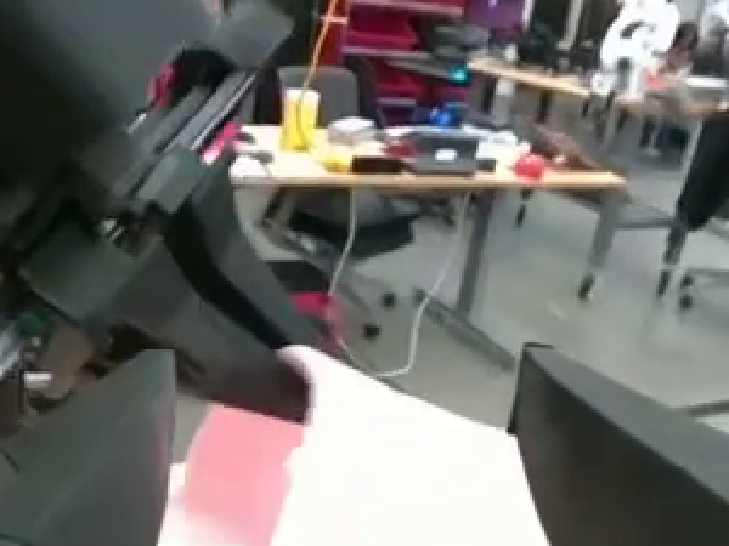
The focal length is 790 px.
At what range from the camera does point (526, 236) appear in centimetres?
474.4

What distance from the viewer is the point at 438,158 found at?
2.629 metres

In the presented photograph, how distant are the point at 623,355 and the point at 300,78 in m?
1.760

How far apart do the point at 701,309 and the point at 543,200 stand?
1546 mm

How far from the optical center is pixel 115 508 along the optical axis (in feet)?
0.248

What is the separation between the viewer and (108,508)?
74 millimetres

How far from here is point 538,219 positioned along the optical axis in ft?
16.773

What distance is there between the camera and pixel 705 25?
500.5 centimetres

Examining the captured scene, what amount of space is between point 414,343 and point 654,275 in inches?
71.08

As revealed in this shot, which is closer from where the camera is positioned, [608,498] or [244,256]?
[608,498]

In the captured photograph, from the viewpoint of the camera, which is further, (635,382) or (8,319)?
(635,382)

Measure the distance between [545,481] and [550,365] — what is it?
0.046 feet

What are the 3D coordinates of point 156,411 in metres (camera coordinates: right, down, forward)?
(-0.024, 0.016, 0.088)

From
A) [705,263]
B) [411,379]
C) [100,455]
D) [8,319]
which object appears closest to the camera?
[100,455]

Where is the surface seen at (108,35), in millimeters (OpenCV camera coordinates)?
(-51, -48, 151)

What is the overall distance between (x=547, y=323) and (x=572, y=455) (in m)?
3.612

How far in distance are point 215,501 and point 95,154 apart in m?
0.095

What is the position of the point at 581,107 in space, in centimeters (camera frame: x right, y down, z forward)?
(100.0, -77.6, 381.6)

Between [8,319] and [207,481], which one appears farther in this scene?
[207,481]

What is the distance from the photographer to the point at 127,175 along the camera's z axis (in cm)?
18.9

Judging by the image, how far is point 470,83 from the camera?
4510mm

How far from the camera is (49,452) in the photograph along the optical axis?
7.1 cm

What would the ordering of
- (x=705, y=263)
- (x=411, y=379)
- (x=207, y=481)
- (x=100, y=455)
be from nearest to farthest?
(x=100, y=455), (x=207, y=481), (x=411, y=379), (x=705, y=263)
